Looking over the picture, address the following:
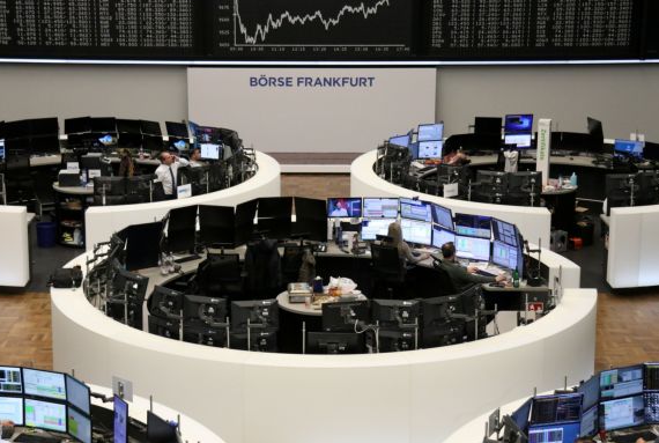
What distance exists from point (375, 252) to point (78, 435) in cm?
472

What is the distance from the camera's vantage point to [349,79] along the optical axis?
757 inches

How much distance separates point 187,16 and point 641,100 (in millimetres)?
7699

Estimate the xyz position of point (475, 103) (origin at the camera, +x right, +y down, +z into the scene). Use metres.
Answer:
(2.46, -1.98, 19.59)

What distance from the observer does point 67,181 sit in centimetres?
1530

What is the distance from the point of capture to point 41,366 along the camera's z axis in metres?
11.2

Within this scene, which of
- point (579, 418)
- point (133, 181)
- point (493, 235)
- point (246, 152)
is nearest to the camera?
point (579, 418)

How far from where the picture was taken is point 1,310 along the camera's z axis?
12863 millimetres

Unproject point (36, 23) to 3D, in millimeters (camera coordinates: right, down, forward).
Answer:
(-4717, -3182, 18754)

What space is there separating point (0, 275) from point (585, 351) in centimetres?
691

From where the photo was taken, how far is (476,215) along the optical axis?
12.1 m

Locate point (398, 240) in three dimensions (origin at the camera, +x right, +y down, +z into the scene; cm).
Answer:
(71, 19, 1212)

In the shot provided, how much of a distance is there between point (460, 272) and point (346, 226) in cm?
190

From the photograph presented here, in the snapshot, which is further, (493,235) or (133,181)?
(133,181)

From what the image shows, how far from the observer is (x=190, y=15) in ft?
61.7

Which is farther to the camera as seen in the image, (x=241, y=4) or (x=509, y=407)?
(x=241, y=4)

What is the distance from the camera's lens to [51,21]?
1878 cm

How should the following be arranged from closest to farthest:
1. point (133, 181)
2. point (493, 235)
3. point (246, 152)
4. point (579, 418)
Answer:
point (579, 418), point (493, 235), point (133, 181), point (246, 152)

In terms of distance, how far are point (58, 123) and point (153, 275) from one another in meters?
6.99

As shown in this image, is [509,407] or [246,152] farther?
[246,152]

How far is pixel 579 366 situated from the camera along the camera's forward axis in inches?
387

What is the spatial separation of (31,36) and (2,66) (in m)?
0.84

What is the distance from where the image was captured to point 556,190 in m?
15.3
